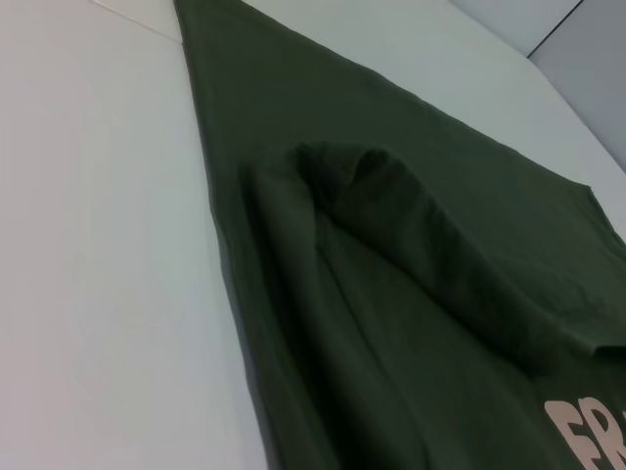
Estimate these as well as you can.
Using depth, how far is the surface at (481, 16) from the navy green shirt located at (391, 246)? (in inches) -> 36.1 inches.
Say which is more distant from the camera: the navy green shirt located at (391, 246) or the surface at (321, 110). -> The surface at (321, 110).
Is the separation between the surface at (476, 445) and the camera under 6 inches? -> No.
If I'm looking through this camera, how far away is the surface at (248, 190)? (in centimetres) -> 28.0 centimetres.
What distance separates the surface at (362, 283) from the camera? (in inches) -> 11.3 inches.
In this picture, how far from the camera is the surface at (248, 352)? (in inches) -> 8.4 inches.
